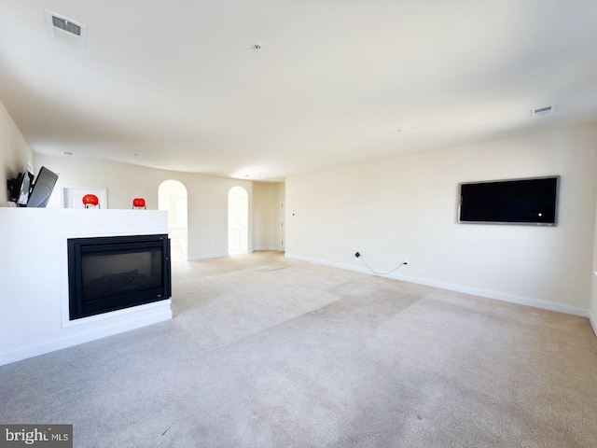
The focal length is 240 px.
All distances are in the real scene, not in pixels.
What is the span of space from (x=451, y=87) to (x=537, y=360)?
275cm

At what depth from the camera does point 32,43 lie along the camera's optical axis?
5.83ft

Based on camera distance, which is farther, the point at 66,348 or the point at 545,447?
the point at 66,348

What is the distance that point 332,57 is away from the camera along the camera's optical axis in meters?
1.94

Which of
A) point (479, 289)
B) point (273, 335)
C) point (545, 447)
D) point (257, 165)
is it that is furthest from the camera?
point (257, 165)

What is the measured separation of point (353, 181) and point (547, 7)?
4.63 m

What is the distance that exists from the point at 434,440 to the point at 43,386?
2856 mm

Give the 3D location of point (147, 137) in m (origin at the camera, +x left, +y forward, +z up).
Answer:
(2.44, 3.96, 1.40)

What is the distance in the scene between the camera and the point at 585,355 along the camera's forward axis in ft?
8.02

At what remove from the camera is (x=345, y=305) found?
3.74m

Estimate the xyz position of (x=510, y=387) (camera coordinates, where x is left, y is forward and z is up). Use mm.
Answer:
(-1701, 1963, -1312)

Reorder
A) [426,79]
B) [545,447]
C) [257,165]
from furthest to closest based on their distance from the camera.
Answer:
[257,165], [426,79], [545,447]

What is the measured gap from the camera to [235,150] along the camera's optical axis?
4660mm

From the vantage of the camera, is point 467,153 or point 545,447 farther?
point 467,153

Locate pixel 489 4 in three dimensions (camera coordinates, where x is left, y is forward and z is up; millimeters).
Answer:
(-1127, 1446, 1298)

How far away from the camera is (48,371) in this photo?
2.10 m

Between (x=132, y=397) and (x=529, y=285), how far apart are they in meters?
5.17

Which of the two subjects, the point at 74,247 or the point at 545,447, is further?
the point at 74,247

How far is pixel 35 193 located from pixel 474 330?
5.55 m

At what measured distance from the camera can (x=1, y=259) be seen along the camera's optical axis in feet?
7.26

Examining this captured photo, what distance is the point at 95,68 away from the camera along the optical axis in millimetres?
2086

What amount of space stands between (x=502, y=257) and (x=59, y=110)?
259 inches

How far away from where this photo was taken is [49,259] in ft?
7.99
